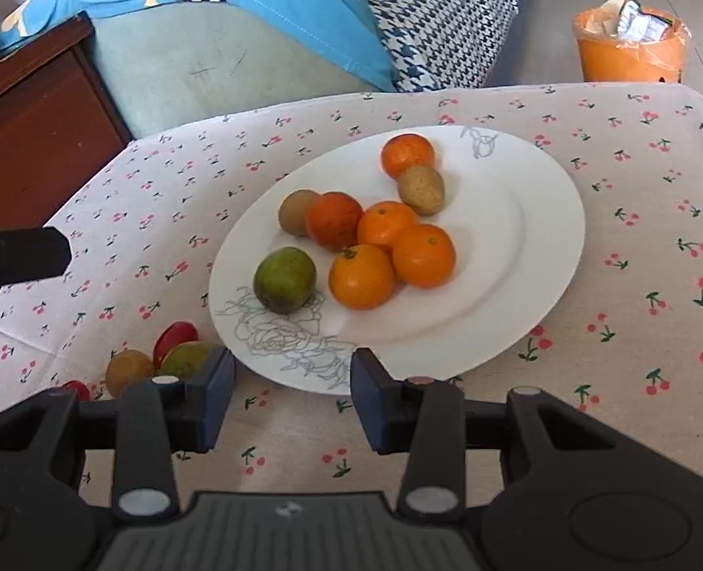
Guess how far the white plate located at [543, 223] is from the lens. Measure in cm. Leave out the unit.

22.6

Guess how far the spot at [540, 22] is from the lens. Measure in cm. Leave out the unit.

129.0

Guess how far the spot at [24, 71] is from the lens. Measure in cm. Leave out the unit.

37.1

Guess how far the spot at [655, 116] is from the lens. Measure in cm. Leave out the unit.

27.3

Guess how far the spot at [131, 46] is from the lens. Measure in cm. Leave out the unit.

43.4

